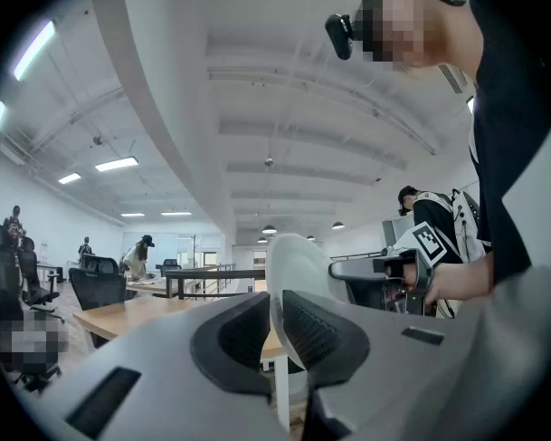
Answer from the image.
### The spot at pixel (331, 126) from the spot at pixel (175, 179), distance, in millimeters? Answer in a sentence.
The spot at pixel (331, 126) and the spot at pixel (175, 179) are 5094 millimeters apart.

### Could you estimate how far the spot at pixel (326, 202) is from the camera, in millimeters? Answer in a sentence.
The camera sees the spot at pixel (326, 202) at a depth of 6407 millimeters.

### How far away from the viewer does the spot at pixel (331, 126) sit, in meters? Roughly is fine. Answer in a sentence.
From the viewpoint of this photo, the spot at pixel (331, 126) is 2.72 meters away.

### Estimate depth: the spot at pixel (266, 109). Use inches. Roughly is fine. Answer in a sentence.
The spot at pixel (266, 109) sits 91 inches from the camera.

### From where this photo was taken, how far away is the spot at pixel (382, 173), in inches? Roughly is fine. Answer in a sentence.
The spot at pixel (382, 173) appears at a camera distance of 179 inches.

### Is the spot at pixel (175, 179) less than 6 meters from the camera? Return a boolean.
True

